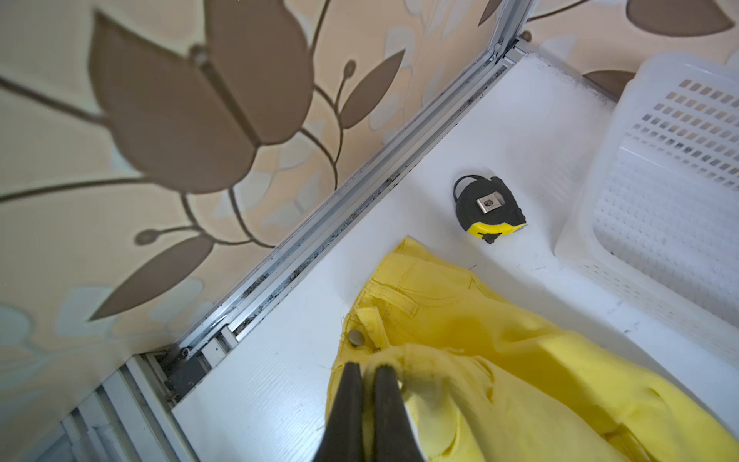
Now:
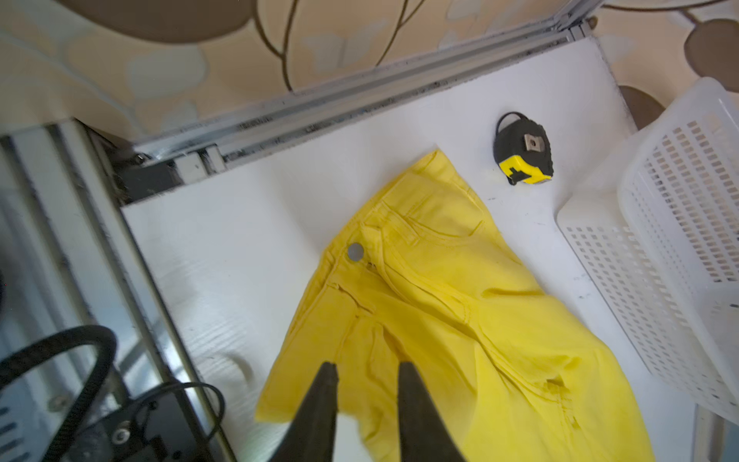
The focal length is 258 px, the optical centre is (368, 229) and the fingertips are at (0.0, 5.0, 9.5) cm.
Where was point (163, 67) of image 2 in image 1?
[172, 300]
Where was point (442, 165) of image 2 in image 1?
[414, 247]
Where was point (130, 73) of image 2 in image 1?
[154, 316]
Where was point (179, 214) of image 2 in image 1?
[212, 396]
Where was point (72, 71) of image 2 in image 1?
[120, 337]
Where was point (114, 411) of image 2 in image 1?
out of view
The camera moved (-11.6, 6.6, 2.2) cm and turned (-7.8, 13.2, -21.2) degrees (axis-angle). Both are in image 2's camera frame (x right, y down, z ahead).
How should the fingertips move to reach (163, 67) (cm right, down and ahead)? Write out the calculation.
Same point in image 1: (172, 300)
Lens distortion: small
With the camera's turn undone = (172, 300) rotated by (7.8, -13.2, 21.2) degrees = (50, 171)
Shift in x = 50 - 163 = -113 px
Pixels from centre = 50 - 368 = -318 px
Depth = (focal length × move right - pixels from centre × move ahead) / shift = (258 × (-11.6) - (-318) × 2.2) / (-113) = (-2992.8 - (-699.6)) / (-113) = -2293.2 / (-113) = 20.3 cm
Right of the camera ≈ -16.2 cm
Down from the camera ≈ -12.0 cm
Offset = (right, down, depth) - fingertips = (-16.2, -12.0, 20.3) - (0.0, 5.0, 9.5) = (-16.2, -17.0, 10.8) cm
Between the fingers? no
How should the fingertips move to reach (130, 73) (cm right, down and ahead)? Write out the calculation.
Same point in image 1: (154, 316)
Lens distortion: small
With the camera's turn undone = (154, 316) rotated by (7.8, -13.2, 21.2) degrees = (17, 181)
Shift in x = 17 - 130 = -113 px
Pixels from centre = 17 - 368 = -351 px
Depth = (focal length × move right - pixels from centre × move ahead) / shift = (258 × (-11.6) - (-351) × 2.2) / (-113) = (-2992.8 - (-772.2)) / (-113) = -2220.6 / (-113) = 19.7 cm
Right of the camera ≈ -18.2 cm
Down from the camera ≈ -11.2 cm
Offset = (right, down, depth) - fingertips = (-18.2, -11.2, 19.7) - (0.0, 5.0, 9.5) = (-18.2, -16.2, 10.2) cm
Between the fingers? no
